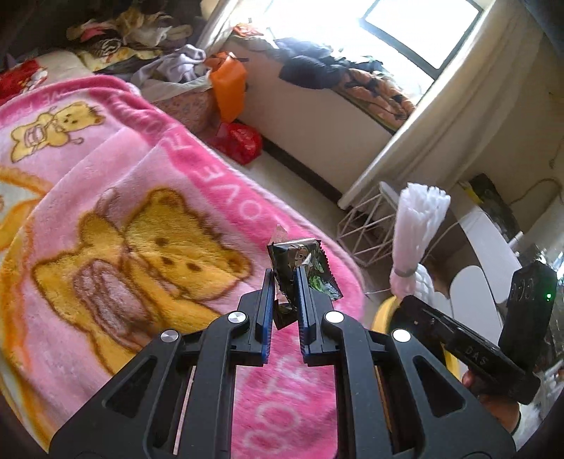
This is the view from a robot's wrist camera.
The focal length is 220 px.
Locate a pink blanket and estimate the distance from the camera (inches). column 212, row 177, 11.3in
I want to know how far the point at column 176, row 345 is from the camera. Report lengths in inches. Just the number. 2.4
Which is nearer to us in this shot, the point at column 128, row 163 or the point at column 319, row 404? point at column 319, row 404
